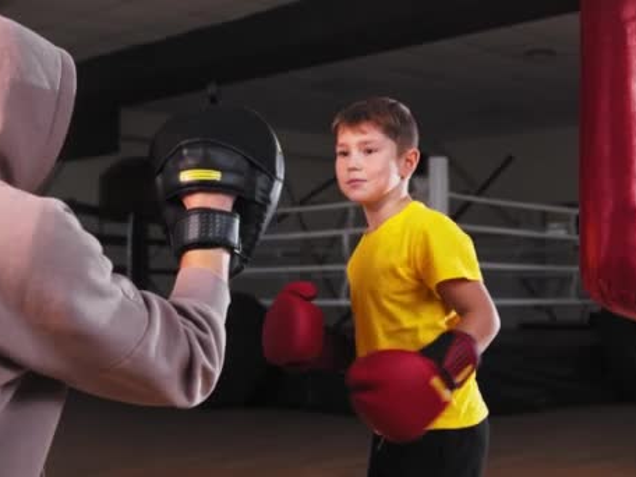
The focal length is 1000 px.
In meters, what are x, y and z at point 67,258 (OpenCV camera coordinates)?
(-0.18, 0.01, 0.73)

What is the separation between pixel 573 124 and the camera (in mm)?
8663

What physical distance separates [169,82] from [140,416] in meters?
2.29

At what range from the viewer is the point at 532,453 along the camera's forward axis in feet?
11.6

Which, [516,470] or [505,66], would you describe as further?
[505,66]

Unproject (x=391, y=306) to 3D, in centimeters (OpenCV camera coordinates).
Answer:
(12, 11, 157)

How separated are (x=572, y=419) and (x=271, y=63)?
2.46 metres

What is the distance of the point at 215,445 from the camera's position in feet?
12.2

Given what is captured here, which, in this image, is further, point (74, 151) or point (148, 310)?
point (74, 151)

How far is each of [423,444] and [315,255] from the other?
15.1ft

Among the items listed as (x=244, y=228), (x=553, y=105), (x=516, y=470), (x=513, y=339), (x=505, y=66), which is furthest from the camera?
(x=553, y=105)

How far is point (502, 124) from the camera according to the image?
28.6 feet

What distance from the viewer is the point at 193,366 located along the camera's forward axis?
0.81 m

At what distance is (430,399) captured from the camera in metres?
1.41

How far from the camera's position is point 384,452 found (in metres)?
1.54

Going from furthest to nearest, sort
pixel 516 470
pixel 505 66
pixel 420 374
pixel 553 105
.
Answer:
pixel 553 105 → pixel 505 66 → pixel 516 470 → pixel 420 374

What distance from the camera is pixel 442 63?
6528 millimetres

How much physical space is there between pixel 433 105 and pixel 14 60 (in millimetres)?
7188

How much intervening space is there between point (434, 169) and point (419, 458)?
2885mm

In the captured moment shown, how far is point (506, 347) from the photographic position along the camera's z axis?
502 centimetres

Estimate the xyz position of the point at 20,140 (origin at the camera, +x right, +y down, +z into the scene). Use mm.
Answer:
(-229, -76, 775)

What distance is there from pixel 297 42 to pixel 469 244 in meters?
3.67

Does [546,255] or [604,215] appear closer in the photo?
[604,215]
